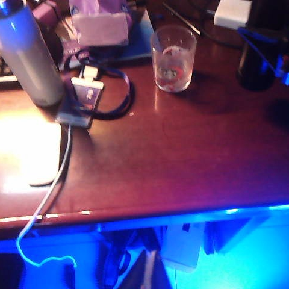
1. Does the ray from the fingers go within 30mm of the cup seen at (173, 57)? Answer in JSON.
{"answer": true}
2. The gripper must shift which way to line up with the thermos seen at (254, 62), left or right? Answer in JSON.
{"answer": "right"}
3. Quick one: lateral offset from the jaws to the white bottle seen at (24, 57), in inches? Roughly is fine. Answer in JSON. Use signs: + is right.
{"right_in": -9}
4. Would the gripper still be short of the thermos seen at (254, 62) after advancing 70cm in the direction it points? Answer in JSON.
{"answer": false}
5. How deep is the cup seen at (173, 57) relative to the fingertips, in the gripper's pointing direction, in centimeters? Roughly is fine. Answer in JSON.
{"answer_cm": 40}
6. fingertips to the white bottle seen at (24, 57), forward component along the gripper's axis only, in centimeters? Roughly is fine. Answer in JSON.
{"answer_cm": 35}
